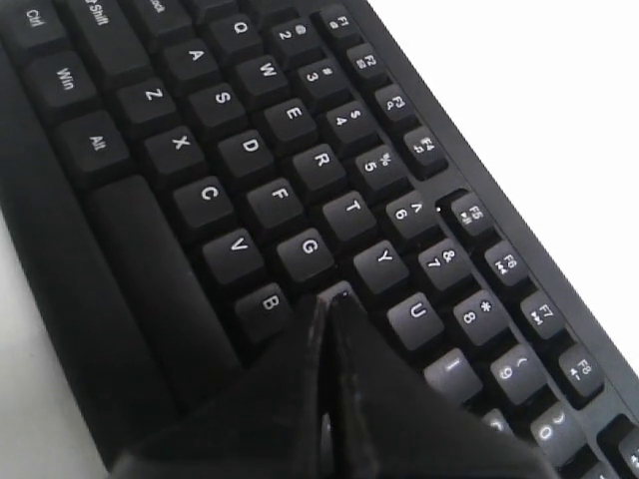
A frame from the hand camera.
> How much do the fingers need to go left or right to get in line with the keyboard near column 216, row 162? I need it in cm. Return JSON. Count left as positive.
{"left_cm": 3.3}
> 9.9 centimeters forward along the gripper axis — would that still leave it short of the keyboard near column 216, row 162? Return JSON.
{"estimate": false}
